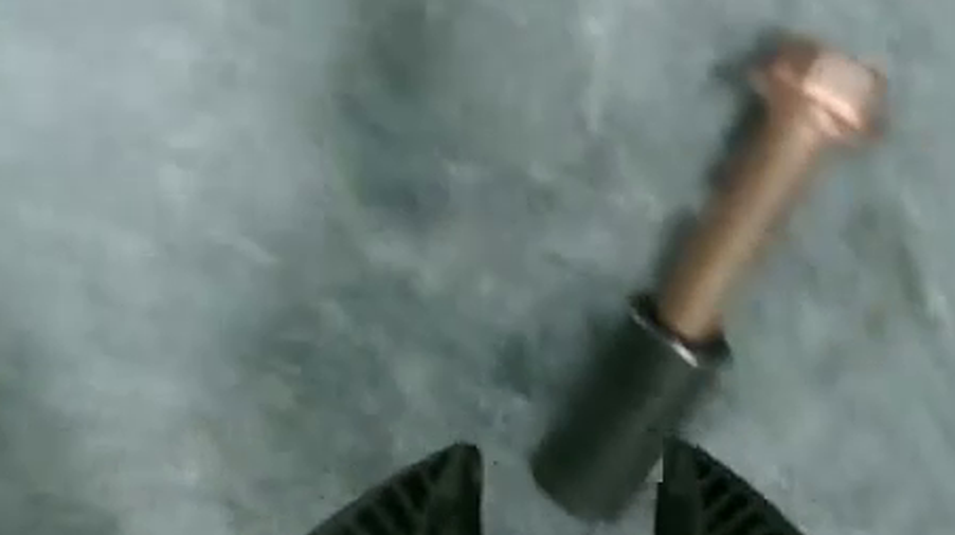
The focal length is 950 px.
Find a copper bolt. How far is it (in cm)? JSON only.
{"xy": [820, 94], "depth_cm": 12.8}
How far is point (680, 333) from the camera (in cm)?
14.8
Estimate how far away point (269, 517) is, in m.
0.20
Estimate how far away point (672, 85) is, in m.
0.15
